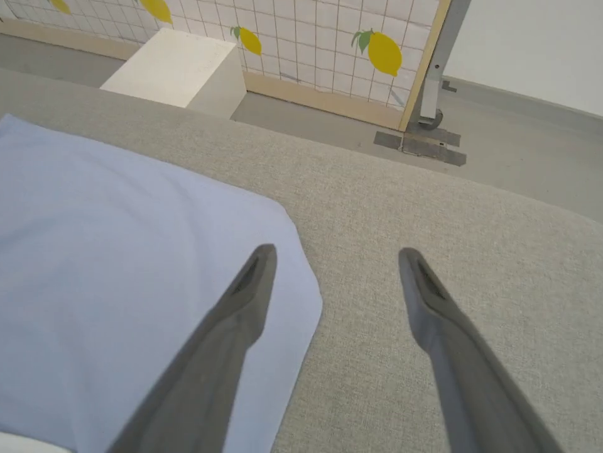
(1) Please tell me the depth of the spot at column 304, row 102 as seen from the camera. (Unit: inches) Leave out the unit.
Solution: 34.9
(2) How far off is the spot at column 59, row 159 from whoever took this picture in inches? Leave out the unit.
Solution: 13.0
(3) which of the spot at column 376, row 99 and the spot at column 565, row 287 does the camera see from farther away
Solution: spot at column 376, row 99
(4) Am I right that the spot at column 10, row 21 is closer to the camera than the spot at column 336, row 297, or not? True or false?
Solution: False
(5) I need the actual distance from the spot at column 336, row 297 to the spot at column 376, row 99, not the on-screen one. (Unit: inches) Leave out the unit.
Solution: 26.7
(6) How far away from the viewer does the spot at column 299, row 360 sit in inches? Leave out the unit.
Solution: 9.2
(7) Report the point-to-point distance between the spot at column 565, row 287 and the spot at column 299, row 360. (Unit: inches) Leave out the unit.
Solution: 10.1
